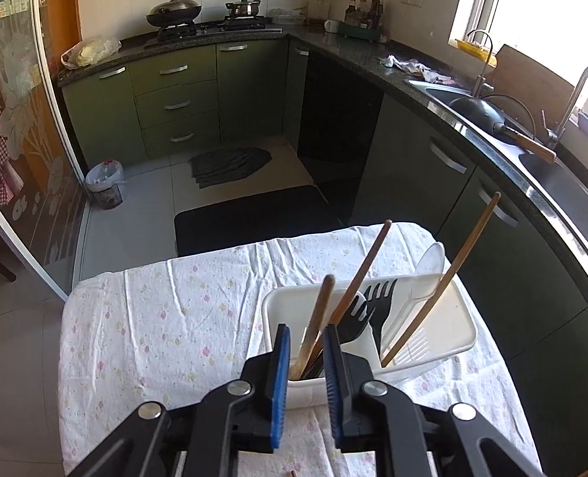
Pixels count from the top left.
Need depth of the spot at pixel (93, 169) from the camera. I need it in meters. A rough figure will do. 1.4
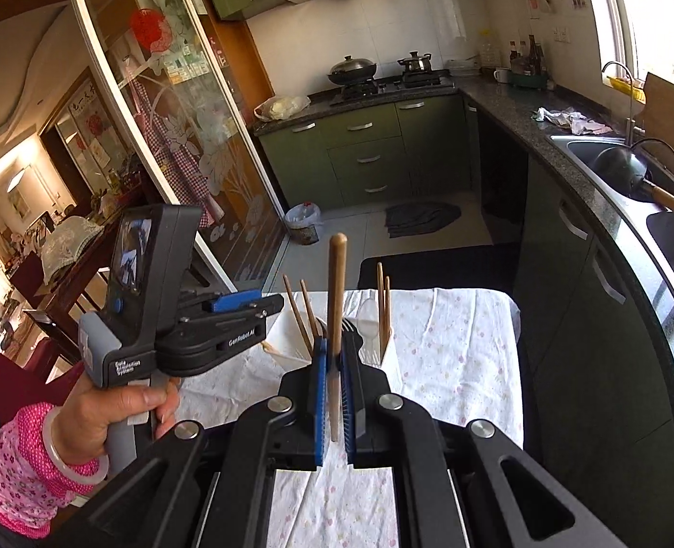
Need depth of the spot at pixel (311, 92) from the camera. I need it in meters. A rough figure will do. 2.0
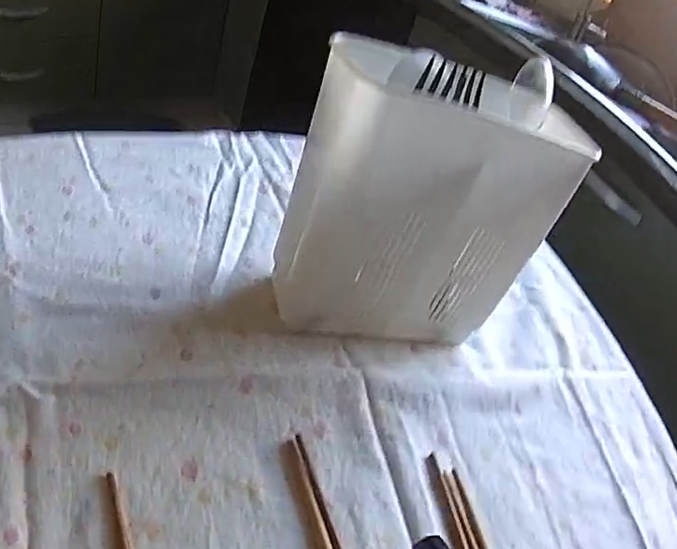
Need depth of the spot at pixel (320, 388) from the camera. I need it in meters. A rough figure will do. 0.3
